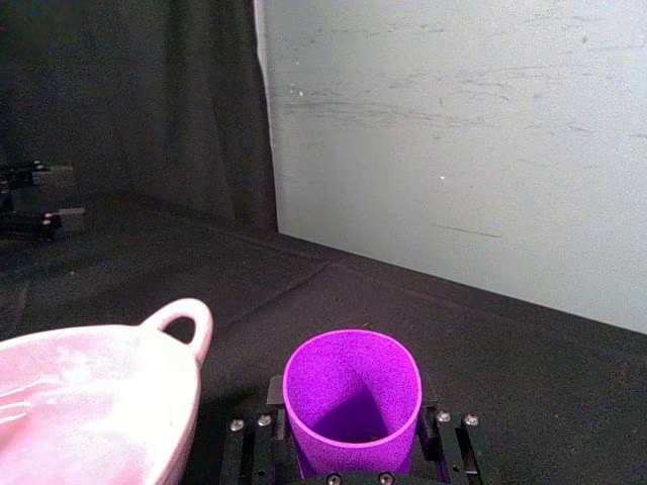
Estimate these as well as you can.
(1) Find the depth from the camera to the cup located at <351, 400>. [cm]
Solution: 17.0 cm
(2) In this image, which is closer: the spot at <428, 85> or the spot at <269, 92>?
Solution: the spot at <428, 85>
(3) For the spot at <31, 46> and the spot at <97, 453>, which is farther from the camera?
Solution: the spot at <31, 46>
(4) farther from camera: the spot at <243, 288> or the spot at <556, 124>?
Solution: the spot at <556, 124>
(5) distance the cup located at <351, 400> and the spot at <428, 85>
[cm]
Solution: 61.7 cm
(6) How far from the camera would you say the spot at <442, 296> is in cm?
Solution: 38.9 cm
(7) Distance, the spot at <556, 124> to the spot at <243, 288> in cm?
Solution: 49.8 cm
